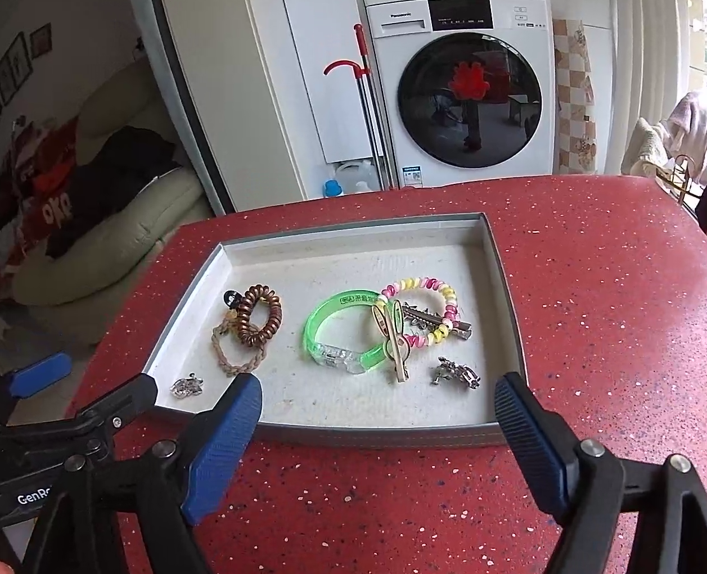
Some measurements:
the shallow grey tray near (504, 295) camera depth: 23.8 centimetres
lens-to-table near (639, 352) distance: 19.5 centimetres
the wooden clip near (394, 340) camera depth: 23.5 centimetres
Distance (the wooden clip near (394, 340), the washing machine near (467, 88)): 106.1 centimetres
